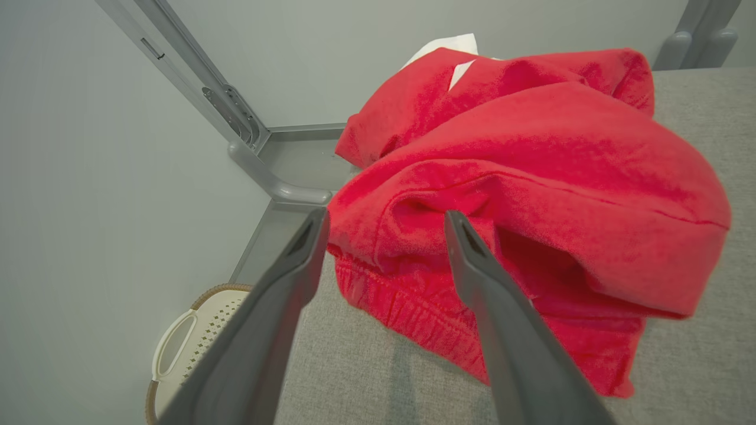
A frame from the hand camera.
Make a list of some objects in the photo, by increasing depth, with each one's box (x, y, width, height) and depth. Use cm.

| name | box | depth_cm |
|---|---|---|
| red cloth | [328, 48, 403, 349] | 10.0 |
| beige plastic basket | [145, 284, 107, 141] | 52.4 |

